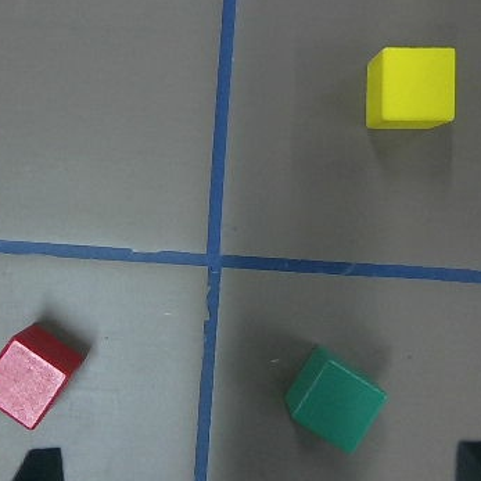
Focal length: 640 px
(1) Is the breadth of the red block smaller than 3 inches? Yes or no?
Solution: Yes.
